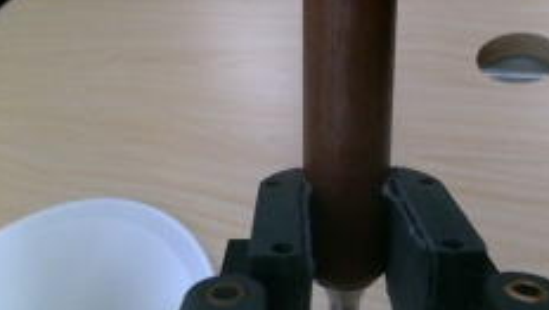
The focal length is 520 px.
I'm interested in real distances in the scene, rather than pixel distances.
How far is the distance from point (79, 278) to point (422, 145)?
0.673 ft

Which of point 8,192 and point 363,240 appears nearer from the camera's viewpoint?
point 363,240

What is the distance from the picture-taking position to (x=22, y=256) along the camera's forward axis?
304mm

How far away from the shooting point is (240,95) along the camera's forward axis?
1.226 feet

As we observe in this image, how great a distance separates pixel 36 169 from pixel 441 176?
28.3 centimetres

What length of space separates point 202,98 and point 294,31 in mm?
92

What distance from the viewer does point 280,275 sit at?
0.249 ft

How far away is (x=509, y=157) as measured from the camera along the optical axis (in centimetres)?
27.2

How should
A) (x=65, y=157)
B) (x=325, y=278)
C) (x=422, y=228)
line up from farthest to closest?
(x=65, y=157)
(x=325, y=278)
(x=422, y=228)

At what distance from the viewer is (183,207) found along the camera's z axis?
313mm

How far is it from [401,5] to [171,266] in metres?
0.26

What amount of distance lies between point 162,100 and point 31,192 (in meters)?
0.11

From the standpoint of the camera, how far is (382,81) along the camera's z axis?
0.09 metres

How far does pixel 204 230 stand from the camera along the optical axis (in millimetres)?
295

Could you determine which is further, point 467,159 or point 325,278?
point 467,159

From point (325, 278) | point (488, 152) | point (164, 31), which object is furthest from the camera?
point (164, 31)

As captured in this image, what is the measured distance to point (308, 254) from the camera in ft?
0.26

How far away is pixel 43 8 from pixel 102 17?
98 millimetres

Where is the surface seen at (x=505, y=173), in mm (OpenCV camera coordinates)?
(122, 10, 266)

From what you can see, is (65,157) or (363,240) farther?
(65,157)

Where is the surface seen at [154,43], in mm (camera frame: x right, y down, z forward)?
(-103, -96, 456)

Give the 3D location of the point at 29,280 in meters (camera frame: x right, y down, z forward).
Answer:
(-0.136, 0.070, 0.290)

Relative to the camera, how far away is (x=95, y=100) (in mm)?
422
